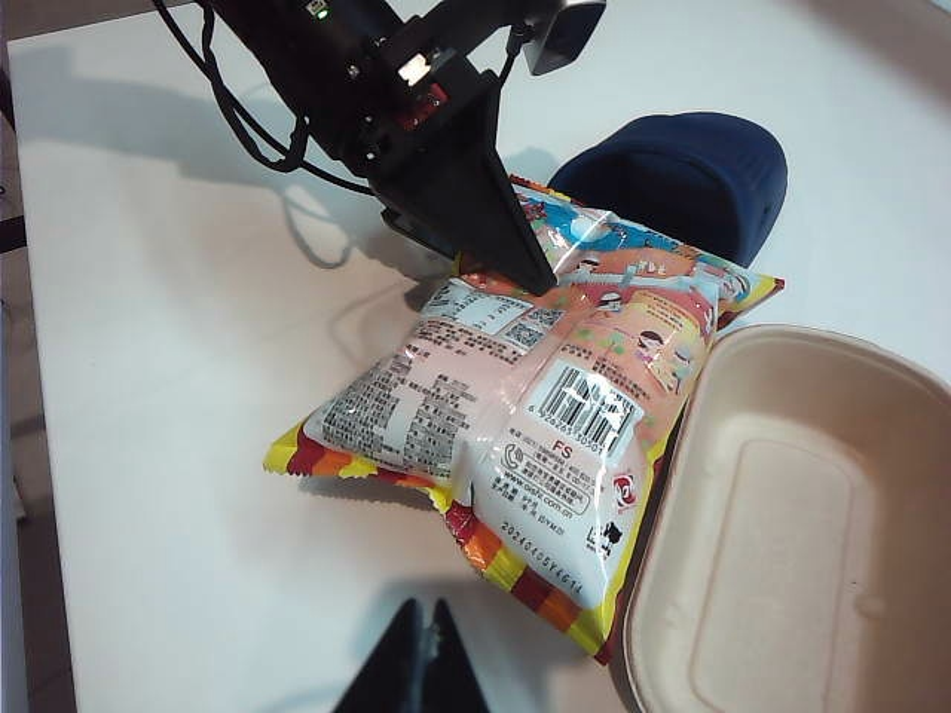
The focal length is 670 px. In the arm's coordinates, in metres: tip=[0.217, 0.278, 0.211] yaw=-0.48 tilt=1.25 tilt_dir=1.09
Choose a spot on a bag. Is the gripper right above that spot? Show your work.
Bag: at (550, 403)
Where the gripper would land: below the picture
Error right in the picture ≈ 0.028 m
Error up in the picture ≈ 0.099 m
Picture right, in the arm's axes = (cos(yaw), sin(yaw)) = (cos(-0.48), sin(-0.48)) = (0.887, -0.462)
Picture up, in the arm's axes = (-sin(yaw), cos(yaw)) = (0.462, 0.887)
Move = error right × picture right + error up × picture up = 0.028 × (0.887, -0.462) + 0.099 × (0.462, 0.887) = (0.071, 0.075) m
New position = tip + move = (0.217, 0.278) + (0.071, 0.075) = (0.288, 0.353) m
Distance to move = √(0.071² + 0.075²) = 0.103 m
Lined up (within 0.02 m)? 0.103 ≥ 0.02, so no
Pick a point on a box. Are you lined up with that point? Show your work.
Box: at (788, 520)
Where the gripper would land: below the picture
Error right in the picture ≈ 0.136 m
Error up in the picture ≈ 0.102 m
Picture right, in the arm's axes = (cos(yaw), sin(yaw)) = (cos(-0.48), sin(-0.48)) = (0.887, -0.462)
Picture up, in the arm's axes = (-sin(yaw), cos(yaw)) = (0.462, 0.887)
Move = error right × picture right + error up × picture up = 0.136 × (0.887, -0.462) + 0.102 × (0.462, 0.887) = (0.168, 0.028) m
New position = tip + move = (0.217, 0.278) + (0.168, 0.028) = (0.385, 0.306) m
Distance to move = √(0.168² + 0.028²) = 0.170 m
Lined up (within 0.02 m)? 0.170 ≥ 0.02, so no
